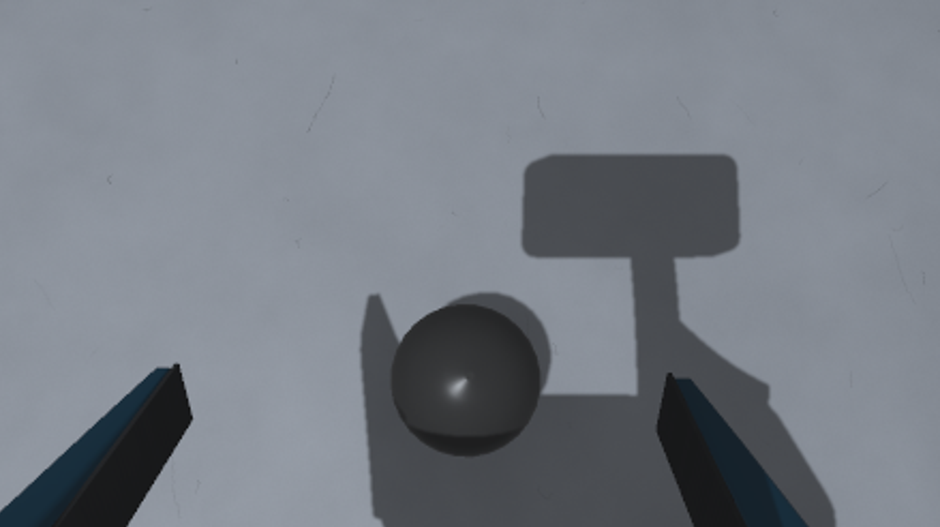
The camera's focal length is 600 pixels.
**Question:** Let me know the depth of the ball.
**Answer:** Around 0.165 meters

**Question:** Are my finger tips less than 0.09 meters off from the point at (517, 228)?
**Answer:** No

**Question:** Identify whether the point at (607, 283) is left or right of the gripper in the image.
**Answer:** Right

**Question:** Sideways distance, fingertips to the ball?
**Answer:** Right by 0.009 meters

